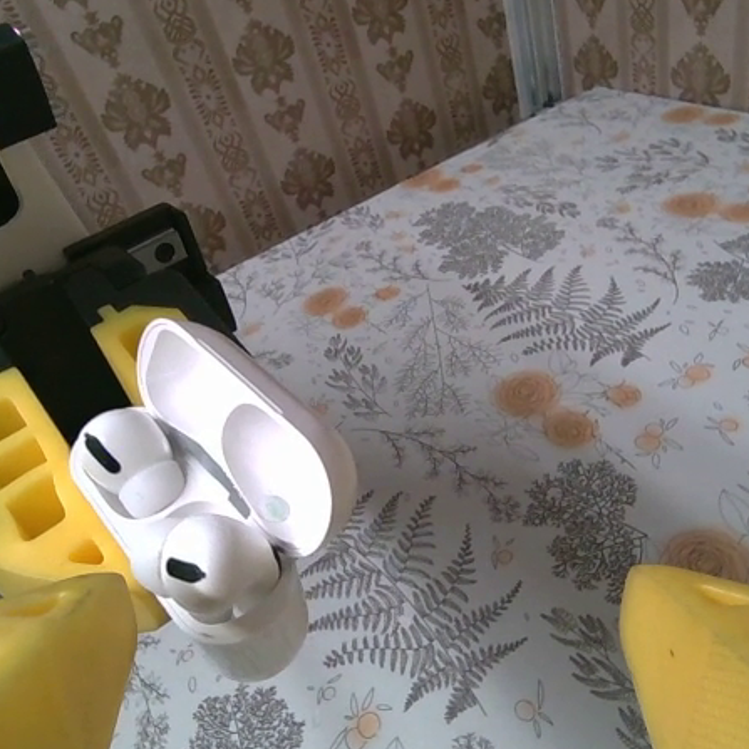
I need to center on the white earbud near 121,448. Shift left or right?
left
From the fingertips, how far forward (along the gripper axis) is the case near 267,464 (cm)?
2.3cm
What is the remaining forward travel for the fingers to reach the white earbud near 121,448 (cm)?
3.1cm
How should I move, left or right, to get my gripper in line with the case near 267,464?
left
